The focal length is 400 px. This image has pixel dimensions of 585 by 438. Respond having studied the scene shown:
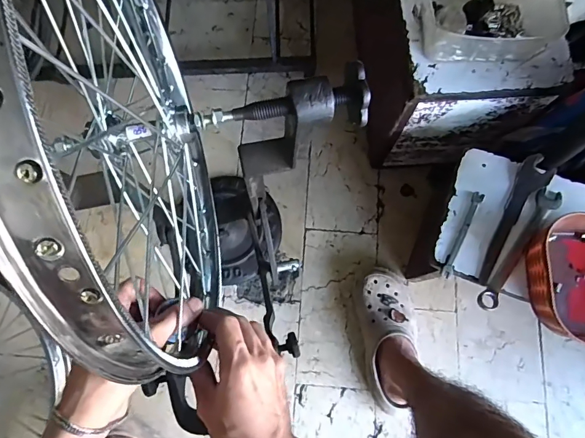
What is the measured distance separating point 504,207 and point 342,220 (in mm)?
319

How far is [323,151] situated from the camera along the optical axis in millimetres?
860

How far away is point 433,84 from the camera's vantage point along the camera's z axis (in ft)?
1.847

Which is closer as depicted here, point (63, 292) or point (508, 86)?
point (63, 292)

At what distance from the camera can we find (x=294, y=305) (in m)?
0.790

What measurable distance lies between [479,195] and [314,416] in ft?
1.603

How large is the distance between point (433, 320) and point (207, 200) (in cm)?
50.6

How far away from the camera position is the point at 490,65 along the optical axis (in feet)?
1.862

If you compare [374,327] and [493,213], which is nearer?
[493,213]

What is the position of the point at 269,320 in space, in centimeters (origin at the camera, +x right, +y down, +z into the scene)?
(-3.1, 13.4, 53.1)

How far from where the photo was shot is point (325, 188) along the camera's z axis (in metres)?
0.843

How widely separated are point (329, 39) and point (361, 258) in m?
0.546

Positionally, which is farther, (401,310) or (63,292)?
(401,310)

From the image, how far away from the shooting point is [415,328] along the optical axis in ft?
2.440

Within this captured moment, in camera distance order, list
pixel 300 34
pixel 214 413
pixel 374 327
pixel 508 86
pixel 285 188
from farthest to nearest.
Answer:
pixel 300 34, pixel 285 188, pixel 374 327, pixel 508 86, pixel 214 413

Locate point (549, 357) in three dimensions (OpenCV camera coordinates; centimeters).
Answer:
(48.3, 26.1, 76.4)

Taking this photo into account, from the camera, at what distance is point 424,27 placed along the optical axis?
1.878 feet

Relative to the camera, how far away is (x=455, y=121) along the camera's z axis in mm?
652

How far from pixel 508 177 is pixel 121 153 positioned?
1.731ft

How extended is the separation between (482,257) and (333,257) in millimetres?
305

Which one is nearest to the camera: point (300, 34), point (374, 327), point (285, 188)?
point (374, 327)

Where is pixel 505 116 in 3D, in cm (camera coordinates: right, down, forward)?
(33.8, -16.4, 63.5)

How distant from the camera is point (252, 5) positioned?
94.2 cm
